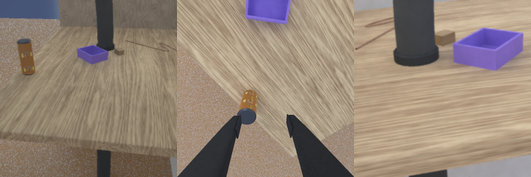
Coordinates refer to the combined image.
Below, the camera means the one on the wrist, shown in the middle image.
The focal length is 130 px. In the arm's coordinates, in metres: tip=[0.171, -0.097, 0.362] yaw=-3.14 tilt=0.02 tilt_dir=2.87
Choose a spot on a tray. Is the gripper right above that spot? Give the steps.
Tray: at (268, 10)
Spot straight below the gripper: (261, 61)
Error right in the image ≈ 0.021 m
Error up in the image ≈ 0.144 m
Image right, in the arm's axes = (cos(yaw), sin(yaw)) = (cos(-3.14), sin(-3.14)) = (-1.000, -0.002)
Image up, in the arm's axes = (-sin(yaw), cos(yaw)) = (0.002, -1.000)
Move = error right × image right + error up × image up = 0.021 × (-1.000, -0.002) + 0.144 × (0.002, -1.000) = (-0.021, -0.144) m
Goal = tip + move = (0.171, -0.097) + (-0.021, -0.144) = (0.150, -0.241) m
Length of the move = √((-0.021)² + (-0.144)²) = 0.146 m
Lined up (within 0.02 m)? 0.146 ≥ 0.02, so no
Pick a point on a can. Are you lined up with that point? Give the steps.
Can: at (248, 107)
Spot straight below the gripper: (261, 61)
Error right in the image ≈ -0.038 m
Error up in the image ≈ -0.100 m
Image right, in the arm's axes = (cos(yaw), sin(yaw)) = (cos(-3.14), sin(-3.14)) = (-1.000, -0.002)
Image up, in the arm's axes = (-sin(yaw), cos(yaw)) = (0.002, -1.000)
Move = error right × image right + error up × image up = -0.038 × (-1.000, -0.002) + (-0.100) × (0.002, -1.000) = (0.038, 0.100) m
Goal = tip + move = (0.171, -0.097) + (0.038, 0.100) = (0.209, 0.003) m
Length of the move = √(0.038² + 0.100²) = 0.107 m
Lined up (within 0.02 m)? 0.107 ≥ 0.02, so no
